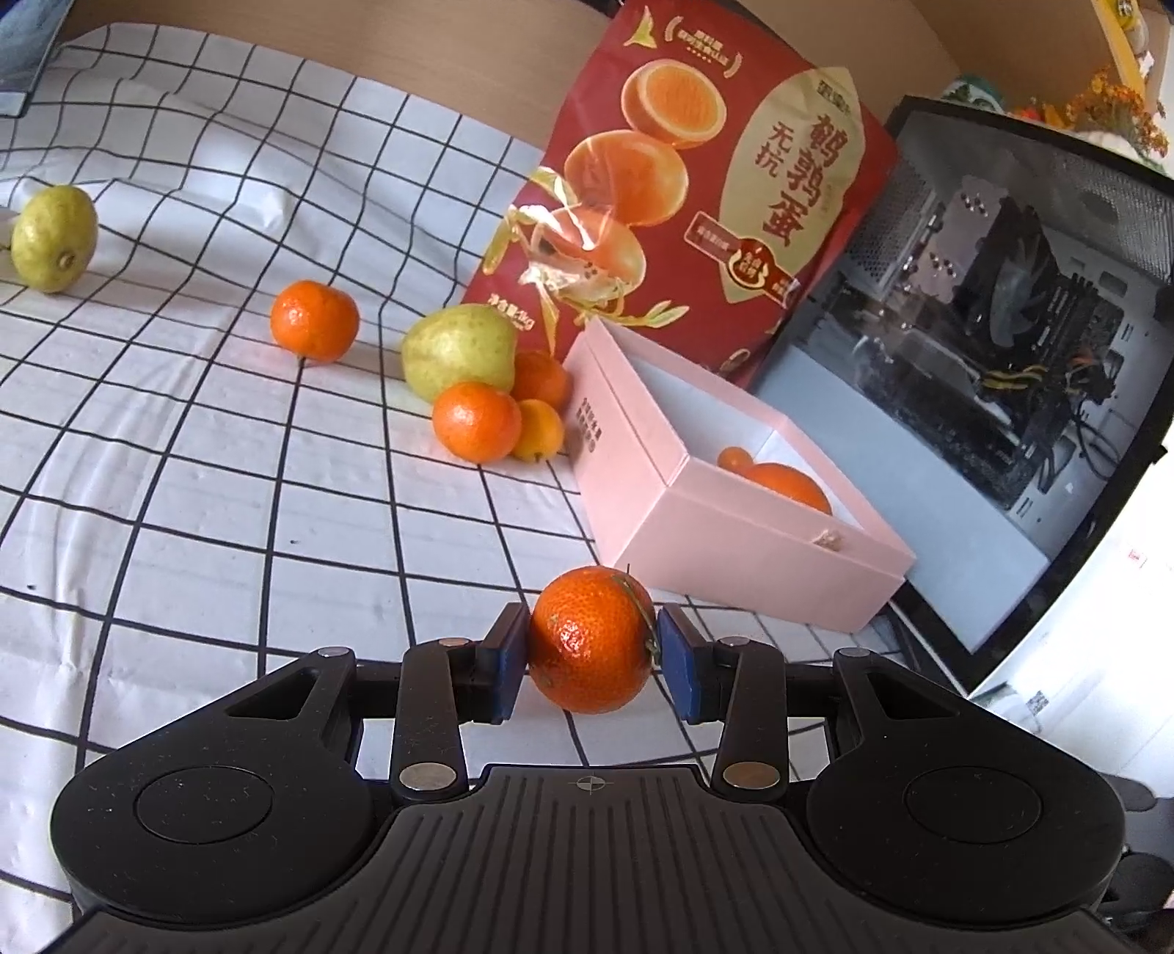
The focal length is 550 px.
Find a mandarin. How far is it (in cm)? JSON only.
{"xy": [591, 639], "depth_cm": 13.4}
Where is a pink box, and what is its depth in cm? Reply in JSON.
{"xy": [742, 529], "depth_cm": 24.6}
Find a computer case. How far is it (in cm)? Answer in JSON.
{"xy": [991, 353], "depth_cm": 33.3}
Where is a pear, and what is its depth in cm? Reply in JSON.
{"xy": [461, 353], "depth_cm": 26.6}
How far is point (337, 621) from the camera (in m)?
0.15
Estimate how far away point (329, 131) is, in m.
0.33
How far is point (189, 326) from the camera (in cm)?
22.7
